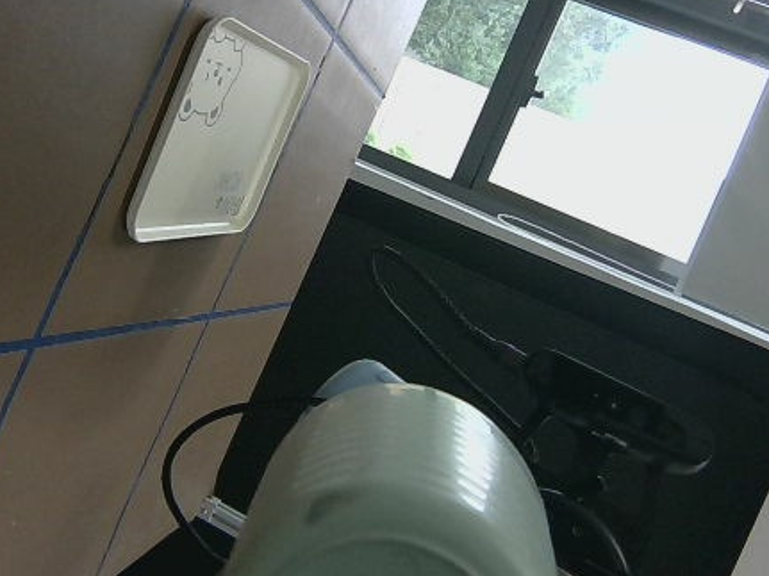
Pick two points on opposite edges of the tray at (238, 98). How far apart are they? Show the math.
Real size ≈ 22.3 cm
Edges: (180, 237), (263, 36)
Apparent size = sqrt((263 - 180)^2 + (237 - 36)^2) = 217 px
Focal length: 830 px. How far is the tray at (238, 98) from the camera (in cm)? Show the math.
Distance from the camera = focal length * real size / apparent size = 830 * 22.3 / 217 = 85.3 cm
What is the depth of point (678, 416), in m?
0.378
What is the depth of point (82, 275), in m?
0.708
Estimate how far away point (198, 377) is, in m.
1.122
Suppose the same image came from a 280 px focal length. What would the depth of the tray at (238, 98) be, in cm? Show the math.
Distance from the camera = focal length * real size / apparent size = 280 * 22.3 / 217 = 28.8 cm
